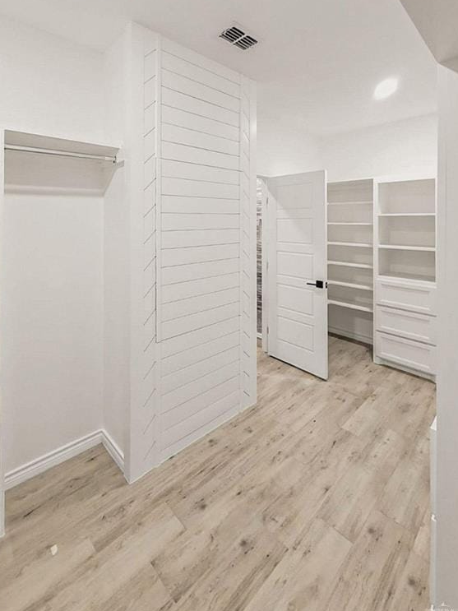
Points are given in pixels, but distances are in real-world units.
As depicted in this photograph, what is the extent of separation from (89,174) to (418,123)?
11.9 feet

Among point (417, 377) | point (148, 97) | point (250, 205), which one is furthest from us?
point (417, 377)

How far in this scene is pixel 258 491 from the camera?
2134 mm

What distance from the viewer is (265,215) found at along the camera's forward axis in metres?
4.13

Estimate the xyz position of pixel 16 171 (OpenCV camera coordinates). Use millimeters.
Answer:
(-1259, -796, 2080)

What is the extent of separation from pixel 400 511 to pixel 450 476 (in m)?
1.35

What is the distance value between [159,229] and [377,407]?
240 cm

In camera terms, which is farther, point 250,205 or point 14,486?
point 250,205

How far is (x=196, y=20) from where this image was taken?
1.99 meters

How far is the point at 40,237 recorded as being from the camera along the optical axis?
2214mm

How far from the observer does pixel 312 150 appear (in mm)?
4614

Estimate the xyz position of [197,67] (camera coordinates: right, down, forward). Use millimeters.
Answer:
(-211, -1613, 2364)

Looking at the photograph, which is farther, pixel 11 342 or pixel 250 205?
pixel 250 205

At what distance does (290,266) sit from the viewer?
12.8 feet

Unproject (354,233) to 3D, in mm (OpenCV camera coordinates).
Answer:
(1724, -992, 4787)

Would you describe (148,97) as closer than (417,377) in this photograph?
Yes

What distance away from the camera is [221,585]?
1573 millimetres

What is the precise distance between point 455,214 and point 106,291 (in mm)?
2147

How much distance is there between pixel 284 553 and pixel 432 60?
130 inches

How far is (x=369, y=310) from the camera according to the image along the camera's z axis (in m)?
4.29

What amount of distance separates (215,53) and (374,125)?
2730 mm

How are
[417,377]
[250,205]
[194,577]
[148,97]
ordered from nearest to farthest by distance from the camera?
1. [194,577]
2. [148,97]
3. [250,205]
4. [417,377]

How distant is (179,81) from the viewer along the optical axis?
227 centimetres
